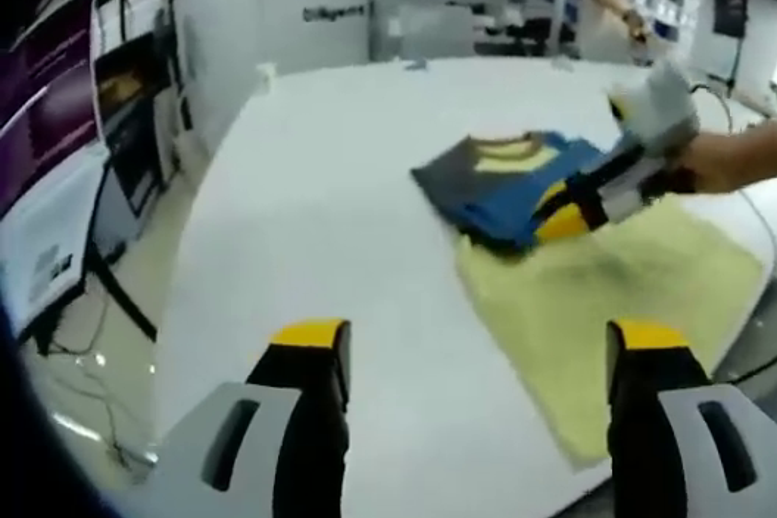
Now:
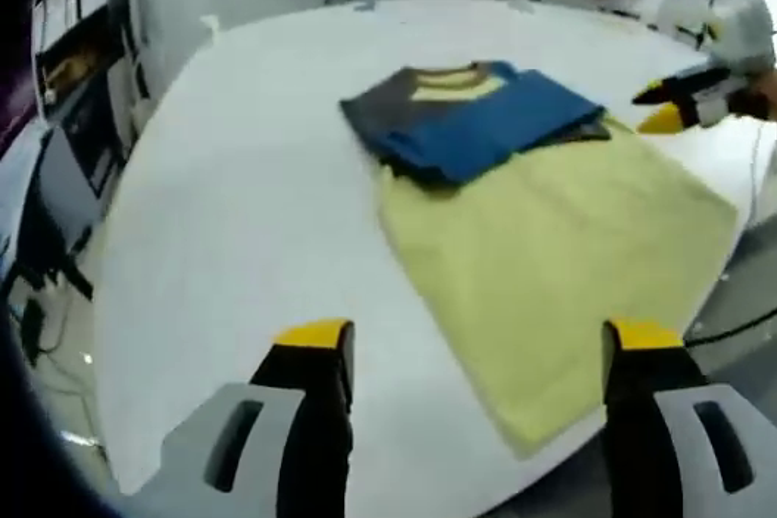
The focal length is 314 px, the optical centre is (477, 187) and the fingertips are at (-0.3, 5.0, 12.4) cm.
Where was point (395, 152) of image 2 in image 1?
[473, 223]
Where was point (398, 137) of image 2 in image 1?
[471, 208]
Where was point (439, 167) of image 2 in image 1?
[513, 239]
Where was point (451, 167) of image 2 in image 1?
[520, 236]
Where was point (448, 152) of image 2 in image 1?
[516, 222]
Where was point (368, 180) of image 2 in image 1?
[448, 247]
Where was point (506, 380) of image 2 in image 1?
[567, 407]
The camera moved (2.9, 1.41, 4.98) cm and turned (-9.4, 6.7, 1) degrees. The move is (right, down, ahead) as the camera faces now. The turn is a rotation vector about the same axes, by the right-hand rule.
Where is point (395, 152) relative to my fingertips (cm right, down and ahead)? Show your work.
Match in image 1: (473, 223)
Lens distortion: small
Without the rotation = (473, 223) rotated by (9.4, -6.7, -1) degrees = (436, 172)
Disparity in x = 436 - 395 = 41 px
Pixels from centre = 436 - 477 = -41 px
Depth = (focal length × move right - pixels from centre × move ahead) / disparity = (314 × 2.9 - (-41) × 4.98) / 41 = (910.6 - (-204.18)) / 41 = 1114.78 / 41 = 27.2 cm
Right of the camera ≈ -7.4 cm
Down from the camera ≈ -3.2 cm
From the fingertips = (right, down, depth) - fingertips = (-7.4, -3.2, 27.2) - (-0.3, 5.0, 12.4) = (-7.1, -8.2, 14.8) cm
Would closing now pinch that exact spot? no
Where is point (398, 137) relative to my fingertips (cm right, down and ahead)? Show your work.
Match in image 1: (471, 208)
Lens distortion: small
Without the rotation = (471, 208) rotated by (9.4, -6.7, -1) degrees = (434, 157)
Disparity in x = 434 - 398 = 36 px
Pixels from centre = 434 - 477 = -43 px
Depth = (focal length × move right - pixels from centre × move ahead) / disparity = (314 × 2.9 - (-43) × 4.98) / 36 = (910.6 - (-214.14)) / 36 = 1124.74 / 36 = 31.2 cm
Right of the camera ≈ -8.2 cm
Down from the camera ≈ -5.1 cm
From the fingertips = (right, down, depth) - fingertips = (-8.2, -5.1, 31.2) - (-0.3, 5.0, 12.4) = (-7.9, -10.1, 18.8) cm
Would closing now pinch that exact spot? no
